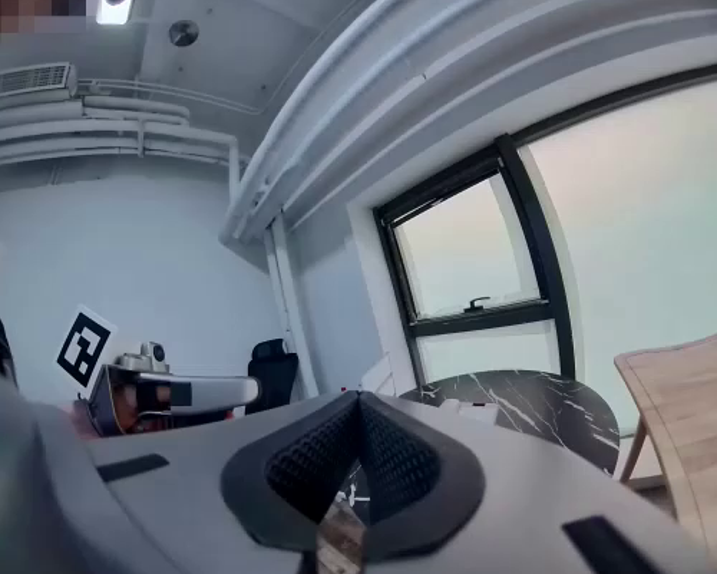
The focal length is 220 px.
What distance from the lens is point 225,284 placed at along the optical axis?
1705mm

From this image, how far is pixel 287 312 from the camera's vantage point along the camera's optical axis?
5.285ft

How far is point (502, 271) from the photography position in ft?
3.44

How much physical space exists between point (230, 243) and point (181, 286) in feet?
1.89

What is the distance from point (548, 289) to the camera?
0.81m

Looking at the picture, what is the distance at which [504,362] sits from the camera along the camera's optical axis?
1056mm

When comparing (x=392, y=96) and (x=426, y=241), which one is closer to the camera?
(x=392, y=96)

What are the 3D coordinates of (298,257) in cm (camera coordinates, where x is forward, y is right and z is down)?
(183.0, -51.2, -25.4)

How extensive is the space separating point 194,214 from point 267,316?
113.9 centimetres

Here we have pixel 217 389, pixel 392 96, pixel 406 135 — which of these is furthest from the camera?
pixel 406 135

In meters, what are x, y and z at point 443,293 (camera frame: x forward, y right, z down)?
(1.315, 0.539, 0.040)

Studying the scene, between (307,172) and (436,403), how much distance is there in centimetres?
132.0

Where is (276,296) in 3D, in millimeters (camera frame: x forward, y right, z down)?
(1681, -661, 73)

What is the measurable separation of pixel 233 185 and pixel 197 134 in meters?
0.52

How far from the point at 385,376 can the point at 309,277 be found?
40.13 inches

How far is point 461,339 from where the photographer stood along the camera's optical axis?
1232mm

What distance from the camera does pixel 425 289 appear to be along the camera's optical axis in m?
1.41

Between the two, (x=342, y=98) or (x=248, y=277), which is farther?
(x=248, y=277)

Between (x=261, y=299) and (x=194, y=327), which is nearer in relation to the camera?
(x=194, y=327)

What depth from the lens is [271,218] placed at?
1567mm

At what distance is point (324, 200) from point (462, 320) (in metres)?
1.21

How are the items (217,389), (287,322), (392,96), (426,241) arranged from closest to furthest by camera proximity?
(217,389), (392,96), (426,241), (287,322)

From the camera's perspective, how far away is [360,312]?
52.94 inches
